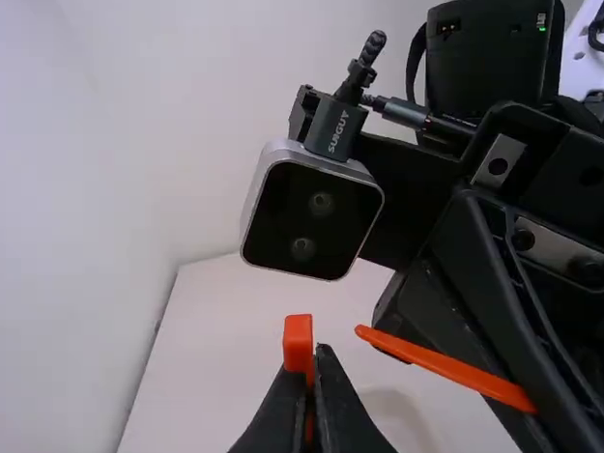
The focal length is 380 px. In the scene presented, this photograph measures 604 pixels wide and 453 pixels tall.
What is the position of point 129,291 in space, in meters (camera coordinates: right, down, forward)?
(-0.325, 0.123, 0.714)

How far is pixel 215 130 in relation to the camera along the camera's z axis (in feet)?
2.808

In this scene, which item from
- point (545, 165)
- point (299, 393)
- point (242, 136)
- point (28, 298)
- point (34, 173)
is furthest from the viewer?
point (242, 136)

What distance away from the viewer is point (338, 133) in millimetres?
127

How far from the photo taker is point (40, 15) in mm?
678

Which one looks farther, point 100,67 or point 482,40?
point 100,67

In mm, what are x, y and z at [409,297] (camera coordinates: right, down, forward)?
(36, 24, 127)

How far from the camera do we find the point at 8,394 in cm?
40.1

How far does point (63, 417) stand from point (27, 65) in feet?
1.732

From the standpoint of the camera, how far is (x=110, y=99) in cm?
80.2

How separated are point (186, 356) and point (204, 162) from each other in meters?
0.438

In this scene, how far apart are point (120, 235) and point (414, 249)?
28.03 inches

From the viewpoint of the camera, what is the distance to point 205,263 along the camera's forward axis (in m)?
0.976

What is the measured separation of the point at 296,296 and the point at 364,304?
14.4 centimetres

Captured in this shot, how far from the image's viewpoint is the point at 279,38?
792mm

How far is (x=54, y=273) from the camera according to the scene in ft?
1.723

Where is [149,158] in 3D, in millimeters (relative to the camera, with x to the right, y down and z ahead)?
(-348, -154, 863)

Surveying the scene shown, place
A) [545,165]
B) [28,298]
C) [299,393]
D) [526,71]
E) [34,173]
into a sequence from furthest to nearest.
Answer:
[34,173], [28,298], [526,71], [545,165], [299,393]

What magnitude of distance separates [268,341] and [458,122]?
0.554m

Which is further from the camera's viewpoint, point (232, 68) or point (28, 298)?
point (232, 68)

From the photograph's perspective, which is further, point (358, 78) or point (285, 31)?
point (285, 31)

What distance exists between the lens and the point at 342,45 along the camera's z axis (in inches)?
31.98

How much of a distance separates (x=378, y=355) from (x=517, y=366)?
514 mm
